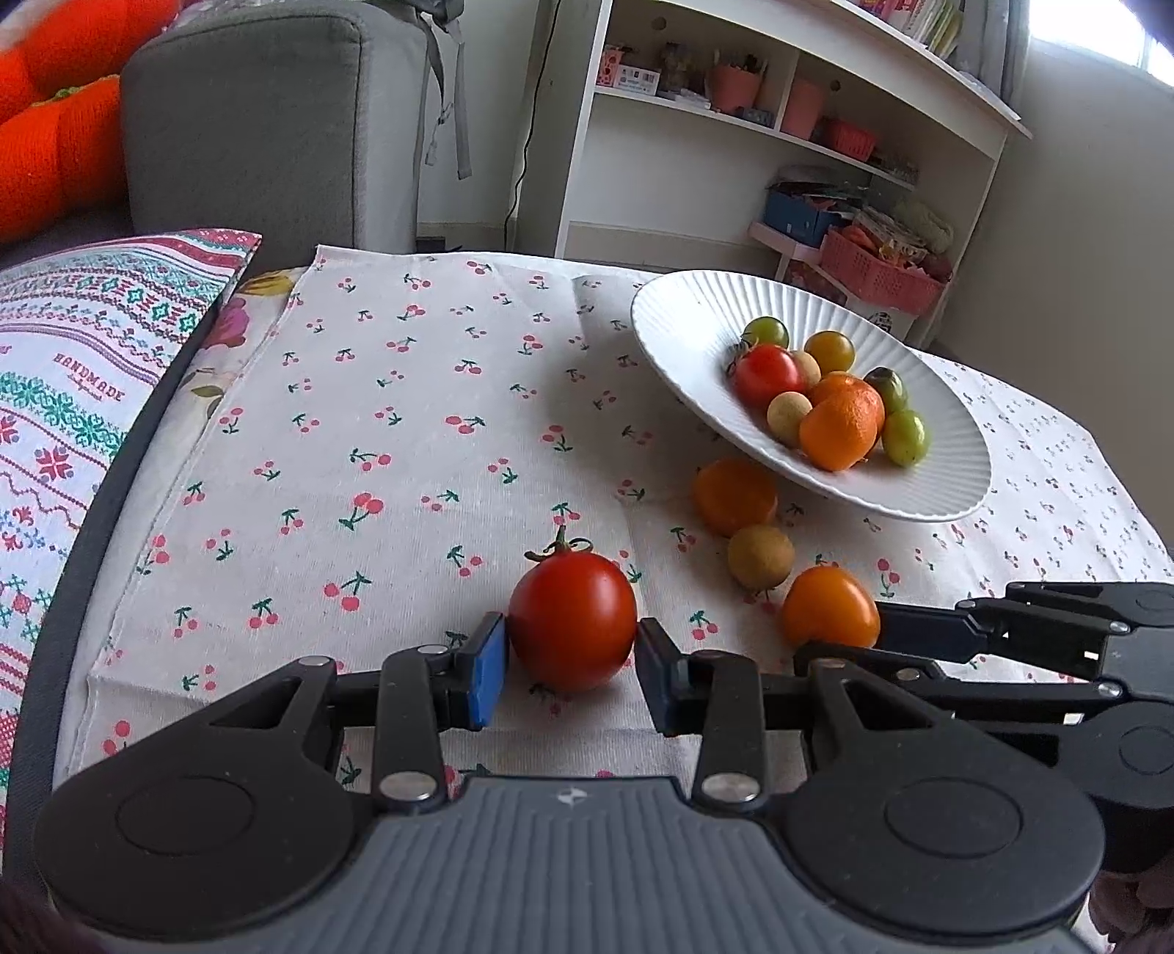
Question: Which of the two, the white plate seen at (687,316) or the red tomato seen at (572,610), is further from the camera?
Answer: The white plate, it's more distant.

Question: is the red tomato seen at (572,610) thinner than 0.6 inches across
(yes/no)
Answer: no

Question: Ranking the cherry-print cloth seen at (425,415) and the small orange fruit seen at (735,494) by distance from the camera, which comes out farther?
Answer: The cherry-print cloth is further.

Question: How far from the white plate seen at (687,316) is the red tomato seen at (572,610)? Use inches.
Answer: Best guess: 8.2 inches.

